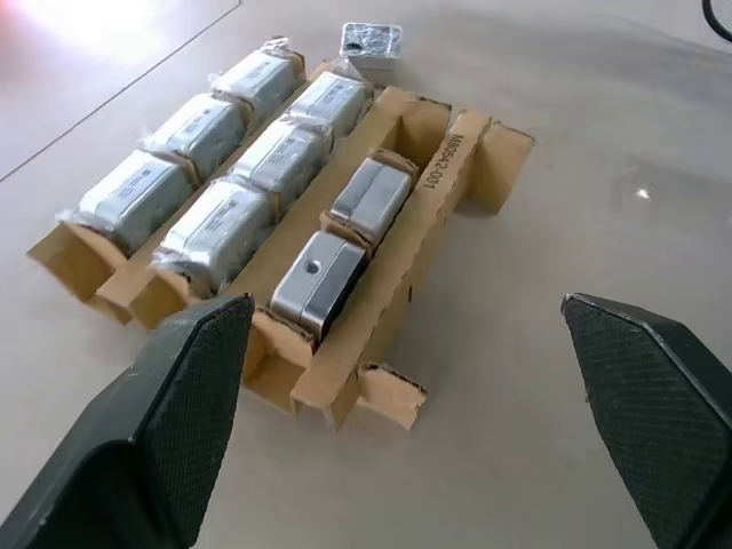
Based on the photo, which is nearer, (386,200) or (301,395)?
(301,395)

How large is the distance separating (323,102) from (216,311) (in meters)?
0.168

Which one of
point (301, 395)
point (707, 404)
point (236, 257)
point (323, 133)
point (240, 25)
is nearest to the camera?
point (707, 404)

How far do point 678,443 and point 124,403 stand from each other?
7.9 centimetres

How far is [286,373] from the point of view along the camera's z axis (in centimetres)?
18.7

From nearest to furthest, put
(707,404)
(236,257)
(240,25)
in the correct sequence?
(707,404), (236,257), (240,25)

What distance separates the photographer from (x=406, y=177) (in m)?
0.204

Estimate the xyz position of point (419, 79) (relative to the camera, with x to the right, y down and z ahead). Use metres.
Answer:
(0.037, -0.141, 0.316)

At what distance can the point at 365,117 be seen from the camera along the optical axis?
0.782 feet

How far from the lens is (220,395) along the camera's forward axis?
0.261ft

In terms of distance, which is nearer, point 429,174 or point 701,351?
point 701,351

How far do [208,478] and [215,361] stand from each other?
1.9 centimetres

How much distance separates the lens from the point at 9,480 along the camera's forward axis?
0.160 meters

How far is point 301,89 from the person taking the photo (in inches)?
9.92

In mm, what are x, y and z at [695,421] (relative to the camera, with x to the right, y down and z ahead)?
(46, 20, 62)

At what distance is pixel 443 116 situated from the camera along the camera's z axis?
0.773ft

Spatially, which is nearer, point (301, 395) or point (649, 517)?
point (649, 517)

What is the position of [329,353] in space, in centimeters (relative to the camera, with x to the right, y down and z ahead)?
(-1.3, 2.8, 16.4)

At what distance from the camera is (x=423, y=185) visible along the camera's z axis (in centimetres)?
21.2

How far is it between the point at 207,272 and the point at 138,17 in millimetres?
282

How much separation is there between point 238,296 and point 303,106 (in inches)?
6.00

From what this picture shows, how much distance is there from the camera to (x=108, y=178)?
7.58 inches

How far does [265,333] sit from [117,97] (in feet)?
0.700
